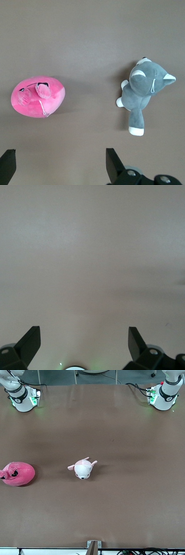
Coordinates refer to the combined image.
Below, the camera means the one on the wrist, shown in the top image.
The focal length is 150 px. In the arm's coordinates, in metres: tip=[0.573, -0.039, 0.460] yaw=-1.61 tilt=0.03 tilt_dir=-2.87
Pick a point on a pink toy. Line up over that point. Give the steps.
Pink toy: pixel (39, 97)
Spot straight below the gripper: (66, 93)
Gap right in the image ≈ -0.082 m
Gap up in the image ≈ 0.012 m (measured parallel to the ground, though from here the point appears below the landing spot)
Image right, in the arm's axes = (cos(yaw), sin(yaw)) = (cos(-1.61), sin(-1.61)) = (-0.039, -0.999)
Image up, in the arm's axes = (-sin(yaw), cos(yaw)) = (0.999, -0.039)
Move = gap right · image right + gap up · image up = -0.082 · (-0.039, -0.999) + 0.012 · (0.999, -0.039) = (0.015, 0.081) m
New position = tip + move = (0.573, -0.039) + (0.015, 0.081) = (0.588, 0.042) m
Length of the move = √(0.015² + 0.081²) = 0.082 m
Lined up to begin with (within 0.02 m)? 0.082 ≥ 0.02, so no
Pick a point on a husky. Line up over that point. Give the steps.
Husky: pixel (143, 95)
Spot straight below the gripper: (66, 93)
Gap right in the image ≈ 0.262 m
Gap up in the image ≈ 0.005 m
Image right, in the arm's axes = (cos(yaw), sin(yaw)) = (cos(-1.61), sin(-1.61)) = (-0.039, -0.999)
Image up, in the arm's axes = (-sin(yaw), cos(yaw)) = (0.999, -0.039)
Move = gap right · image right + gap up · image up = 0.262 · (-0.039, -0.999) + 0.005 · (0.999, -0.039) = (-0.005, -0.262) m
New position = tip + move = (0.573, -0.039) + (-0.005, -0.262) = (0.568, -0.301) m
Length of the move = √((-0.005)² + (-0.262)²) = 0.262 m
Lined up to begin with (within 0.02 m)? 0.262 ≥ 0.02, so no
